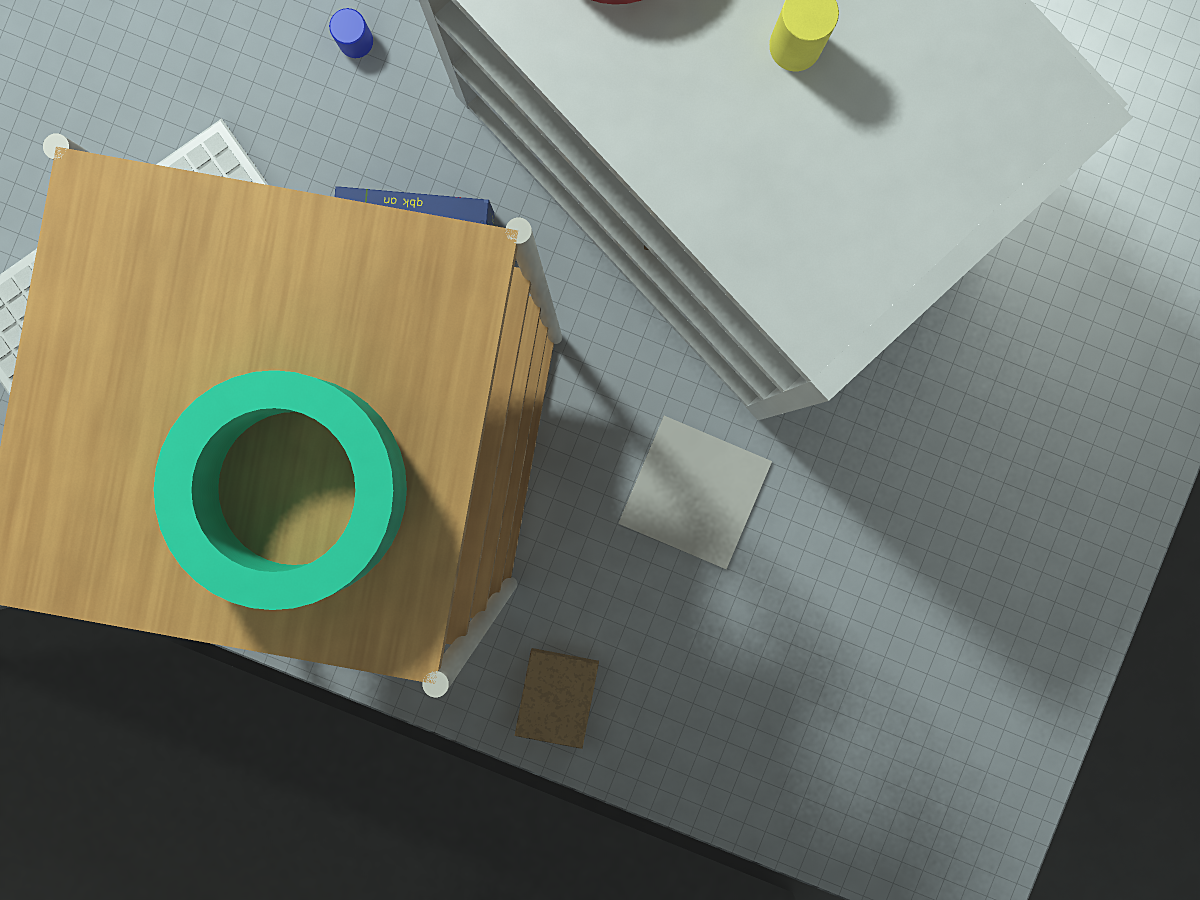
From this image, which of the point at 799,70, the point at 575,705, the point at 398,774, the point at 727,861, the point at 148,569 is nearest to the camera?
the point at 148,569

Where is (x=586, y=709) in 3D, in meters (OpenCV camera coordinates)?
(-0.012, 0.233, 1.316)

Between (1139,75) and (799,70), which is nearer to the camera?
(799,70)

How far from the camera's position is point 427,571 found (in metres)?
0.728

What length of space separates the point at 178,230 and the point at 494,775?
5.314 feet

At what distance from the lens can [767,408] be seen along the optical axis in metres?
1.214

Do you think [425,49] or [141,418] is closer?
[141,418]

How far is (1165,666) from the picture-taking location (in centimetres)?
225.5

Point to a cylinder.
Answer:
(351, 33)

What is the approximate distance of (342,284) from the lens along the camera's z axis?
0.730 meters

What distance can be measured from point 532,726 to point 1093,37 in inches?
31.84

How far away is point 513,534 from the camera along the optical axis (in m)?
1.325

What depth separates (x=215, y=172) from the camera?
1.325 m

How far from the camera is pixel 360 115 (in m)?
1.342

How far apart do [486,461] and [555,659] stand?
1.559ft

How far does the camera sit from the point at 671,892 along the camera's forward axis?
1976 mm

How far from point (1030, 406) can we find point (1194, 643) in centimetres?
110.6

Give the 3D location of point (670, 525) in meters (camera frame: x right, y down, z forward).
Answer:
(0.064, 0.069, 1.334)
